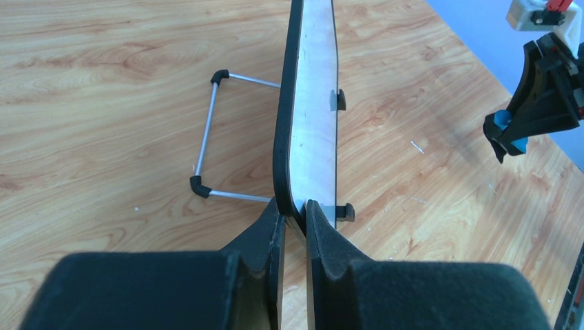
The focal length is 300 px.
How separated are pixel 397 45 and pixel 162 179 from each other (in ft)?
1.584

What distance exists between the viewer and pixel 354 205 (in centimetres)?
35.3

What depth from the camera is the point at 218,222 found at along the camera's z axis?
28.2 cm

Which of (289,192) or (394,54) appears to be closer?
(289,192)

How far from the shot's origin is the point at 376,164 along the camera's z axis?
0.396 meters

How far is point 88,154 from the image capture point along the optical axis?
0.264 metres

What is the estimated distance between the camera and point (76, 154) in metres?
0.260

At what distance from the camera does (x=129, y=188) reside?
265 millimetres

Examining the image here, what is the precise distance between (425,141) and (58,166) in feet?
1.491

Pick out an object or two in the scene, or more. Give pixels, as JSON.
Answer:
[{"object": "board", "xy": [313, 110]}]

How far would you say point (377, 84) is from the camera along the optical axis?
47.6 centimetres

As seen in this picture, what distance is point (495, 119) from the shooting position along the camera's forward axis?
402 millimetres

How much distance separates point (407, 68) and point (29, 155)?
538 millimetres

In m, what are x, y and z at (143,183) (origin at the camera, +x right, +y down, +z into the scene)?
(-0.141, 0.014, 0.271)

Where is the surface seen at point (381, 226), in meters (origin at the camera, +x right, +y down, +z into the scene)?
(0.101, 0.070, 0.355)

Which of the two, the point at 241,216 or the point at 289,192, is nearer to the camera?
the point at 289,192

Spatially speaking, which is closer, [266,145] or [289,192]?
[289,192]

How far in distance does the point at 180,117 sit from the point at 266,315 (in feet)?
0.962
